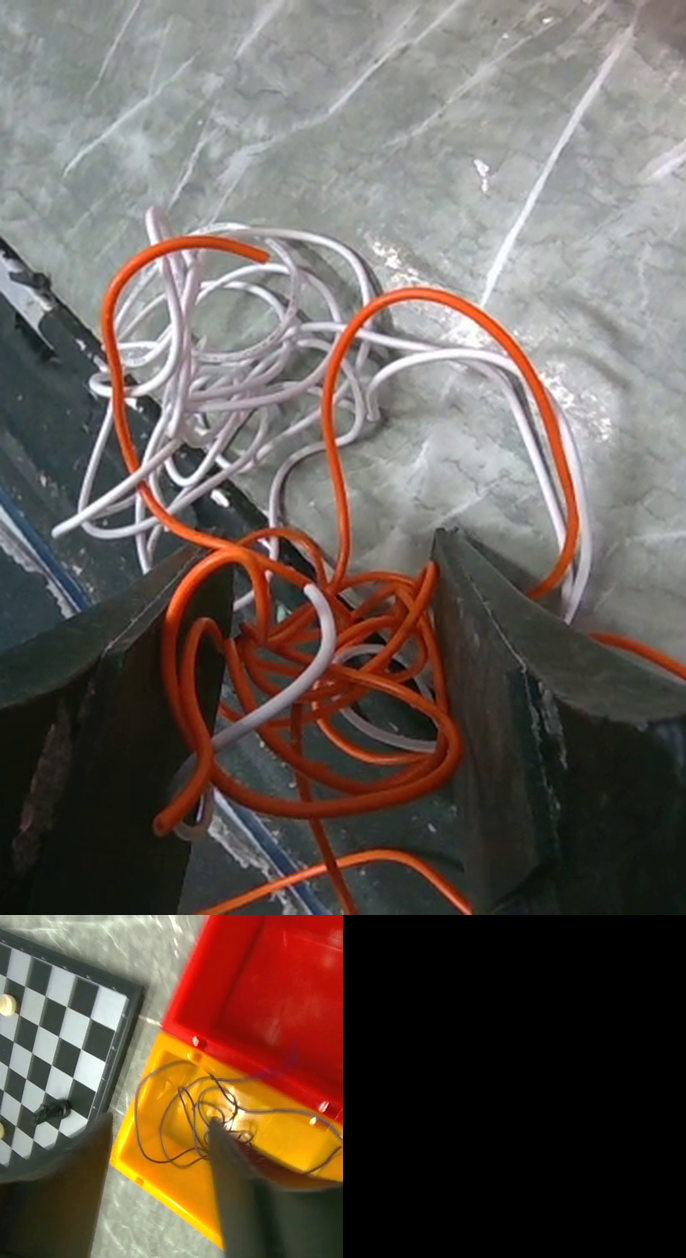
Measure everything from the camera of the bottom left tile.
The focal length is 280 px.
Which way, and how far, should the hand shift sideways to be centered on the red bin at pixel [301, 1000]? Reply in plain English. Probably 111 mm right.
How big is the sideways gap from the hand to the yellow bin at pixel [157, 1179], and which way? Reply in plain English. Something like 5 mm left.
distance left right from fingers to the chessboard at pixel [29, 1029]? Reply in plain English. Approximately 169 mm left.
